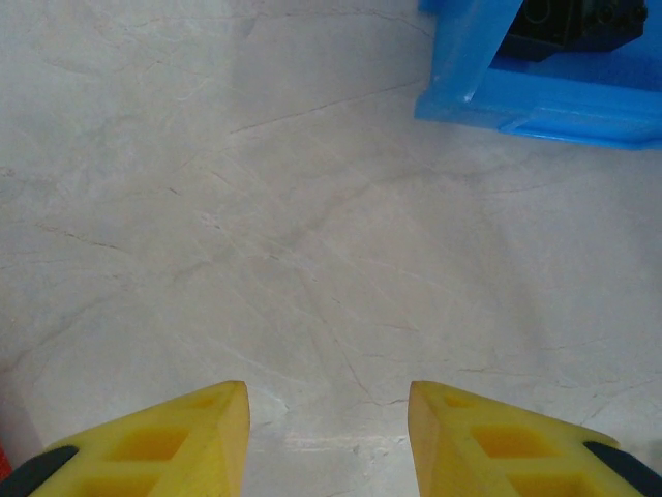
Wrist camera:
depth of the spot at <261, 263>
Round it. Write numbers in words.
Twenty-one centimetres
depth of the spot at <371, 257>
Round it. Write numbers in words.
Twenty-one centimetres
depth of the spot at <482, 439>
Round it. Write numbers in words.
Seven centimetres
